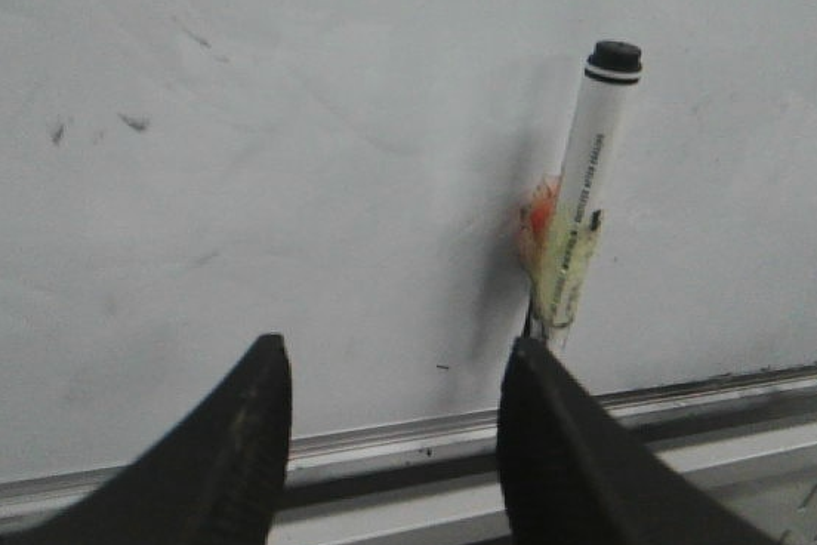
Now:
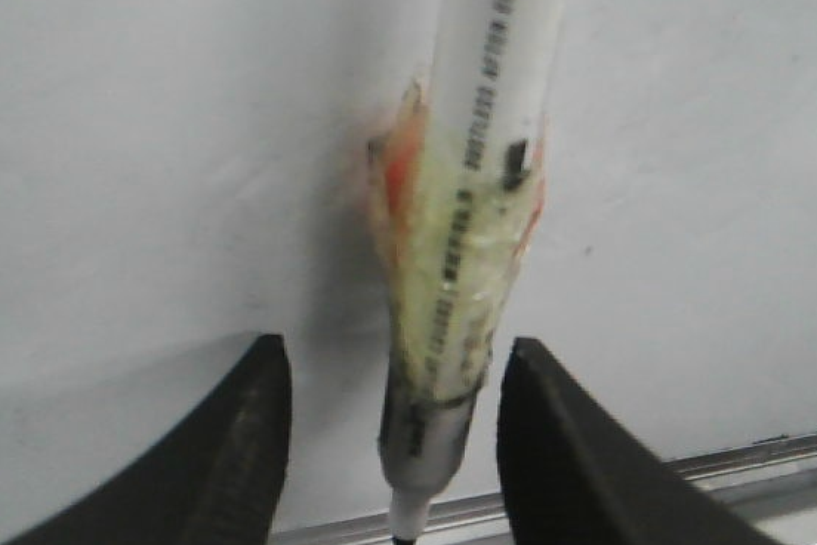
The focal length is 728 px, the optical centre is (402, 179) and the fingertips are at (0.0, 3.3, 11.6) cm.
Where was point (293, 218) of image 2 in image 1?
[482, 243]
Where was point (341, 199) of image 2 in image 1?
[504, 234]
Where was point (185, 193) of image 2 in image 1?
[441, 234]
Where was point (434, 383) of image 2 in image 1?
[554, 316]
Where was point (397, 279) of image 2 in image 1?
[537, 269]
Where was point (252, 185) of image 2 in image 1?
[467, 229]
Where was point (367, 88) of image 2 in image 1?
[521, 184]
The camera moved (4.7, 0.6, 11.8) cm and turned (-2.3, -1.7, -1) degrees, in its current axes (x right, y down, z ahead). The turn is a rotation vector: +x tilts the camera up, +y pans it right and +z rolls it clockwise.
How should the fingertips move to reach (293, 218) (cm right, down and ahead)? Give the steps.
In image 1: (482, 243)
Lens distortion: small
Without the rotation = (482, 243) rotated by (2.3, 1.7, 1) degrees = (503, 215)
Shift in x = 503 - 293 = 210 px
Pixels from centre = 503 - 402 = 101 px
Depth = (focal length × move right - pixels from centre × move ahead) / shift = (728 × 4.7 - 101 × 11.8) / 210 = (3421.6 - 1191.8) / 210 = 2229.8 / 210 = 10.6 cm
Right of the camera = (x - centre x) × depth / focal length = (293 - 402) × 10.6 / 728 = -1.6 cm
Down from the camera = (y - centre y) × depth / focal length = (218 - 179) × 10.6 / 728 = 0.6 cm
Offset = (right, down, depth) - fingertips = (-1.6, 0.6, 10.6) - (0.0, 3.3, 11.6) = (-1.6, -2.7, -1.0) cm
Between the fingers? no
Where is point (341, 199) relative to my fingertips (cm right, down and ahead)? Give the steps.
In image 1: (504, 234)
Lens distortion: small
Without the rotation = (504, 234) rotated by (2.3, 1.7, 1) degrees = (525, 207)
Shift in x = 525 - 341 = 184 px
Pixels from centre = 525 - 402 = 123 px
Depth = (focal length × move right - pixels from centre × move ahead) / shift = (728 × 4.7 - 123 × 11.8) / 184 = (3421.6 - 1451.4) / 184 = 1970.2 / 184 = 10.7 cm
Right of the camera = (x - centre x) × depth / focal length = (341 - 402) × 10.7 / 728 = -0.9 cm
Down from the camera = (y - centre y) × depth / focal length = (199 - 179) × 10.7 / 728 = 0.3 cm
Offset = (right, down, depth) - fingertips = (-0.9, 0.3, 10.7) - (0.0, 3.3, 11.6) = (-0.9, -3.0, -0.9) cm
Between the fingers? no
